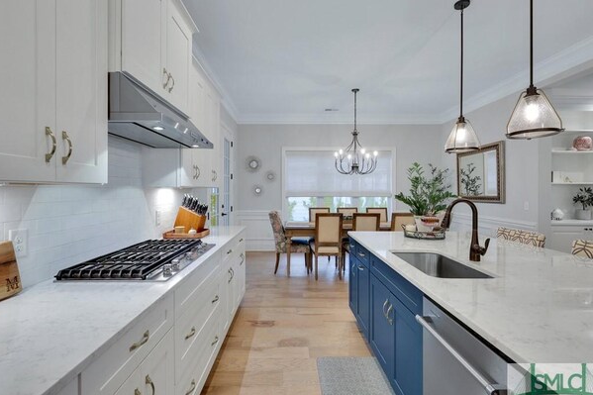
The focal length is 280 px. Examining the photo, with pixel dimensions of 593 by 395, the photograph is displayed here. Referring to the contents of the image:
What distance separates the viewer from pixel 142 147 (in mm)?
2207

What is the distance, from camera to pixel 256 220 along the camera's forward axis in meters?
6.09

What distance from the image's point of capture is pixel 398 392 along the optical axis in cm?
165

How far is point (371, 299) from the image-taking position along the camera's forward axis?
223 cm

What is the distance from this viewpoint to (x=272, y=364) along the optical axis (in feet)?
7.22

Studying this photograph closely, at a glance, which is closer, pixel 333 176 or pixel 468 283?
pixel 468 283

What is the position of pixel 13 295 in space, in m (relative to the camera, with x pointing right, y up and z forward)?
(-1.13, -0.39, 1.12)

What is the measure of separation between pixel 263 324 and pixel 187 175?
5.34 feet

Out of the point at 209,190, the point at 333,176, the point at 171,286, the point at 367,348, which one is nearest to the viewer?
the point at 171,286

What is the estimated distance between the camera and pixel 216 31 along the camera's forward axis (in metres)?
2.84

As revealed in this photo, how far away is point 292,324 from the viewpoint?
9.37 ft

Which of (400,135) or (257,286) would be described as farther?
(400,135)

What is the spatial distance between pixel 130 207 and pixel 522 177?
484 centimetres

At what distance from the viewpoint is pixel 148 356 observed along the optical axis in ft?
3.55

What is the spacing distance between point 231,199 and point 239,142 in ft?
4.42

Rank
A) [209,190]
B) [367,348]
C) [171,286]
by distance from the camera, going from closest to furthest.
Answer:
[171,286], [367,348], [209,190]

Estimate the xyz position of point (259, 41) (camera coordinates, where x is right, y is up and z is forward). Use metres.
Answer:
(-0.40, 1.68, 3.03)

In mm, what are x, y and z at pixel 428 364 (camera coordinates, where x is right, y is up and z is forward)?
(589, -750, 1293)

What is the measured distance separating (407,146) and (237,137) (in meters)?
3.66

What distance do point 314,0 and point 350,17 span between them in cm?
43

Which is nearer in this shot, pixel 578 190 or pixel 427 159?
pixel 578 190

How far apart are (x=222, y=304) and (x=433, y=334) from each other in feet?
5.27

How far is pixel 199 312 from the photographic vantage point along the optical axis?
65.9 inches
